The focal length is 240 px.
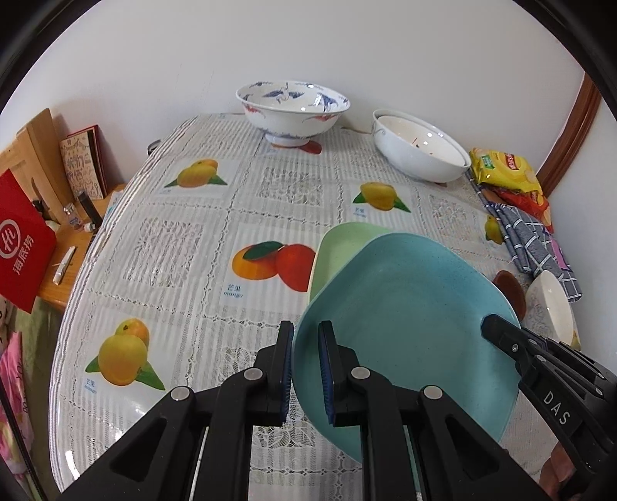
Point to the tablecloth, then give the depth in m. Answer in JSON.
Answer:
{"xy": [233, 295], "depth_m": 0.201}

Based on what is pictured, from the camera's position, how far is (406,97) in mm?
362

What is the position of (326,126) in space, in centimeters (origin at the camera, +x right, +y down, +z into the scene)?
(3.1, -20.8, 30.4)

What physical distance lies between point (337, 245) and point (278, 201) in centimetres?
9.6

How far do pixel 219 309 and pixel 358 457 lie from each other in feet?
0.508

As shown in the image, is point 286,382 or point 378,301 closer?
point 286,382

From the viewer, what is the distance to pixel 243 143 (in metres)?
0.335

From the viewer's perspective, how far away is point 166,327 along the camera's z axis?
0.174 meters

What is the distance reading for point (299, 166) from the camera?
315 mm

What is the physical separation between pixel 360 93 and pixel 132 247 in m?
0.472

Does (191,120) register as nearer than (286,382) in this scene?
No

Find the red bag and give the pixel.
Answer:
(19, 247)

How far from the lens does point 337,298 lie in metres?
0.136

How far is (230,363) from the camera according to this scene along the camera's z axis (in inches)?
6.68

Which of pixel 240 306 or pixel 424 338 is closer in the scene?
pixel 424 338

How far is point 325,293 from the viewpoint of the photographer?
12.5 centimetres

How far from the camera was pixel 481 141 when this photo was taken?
40.6cm

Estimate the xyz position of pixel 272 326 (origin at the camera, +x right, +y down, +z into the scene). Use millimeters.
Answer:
(-27, 48, 192)

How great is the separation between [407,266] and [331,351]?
100 mm
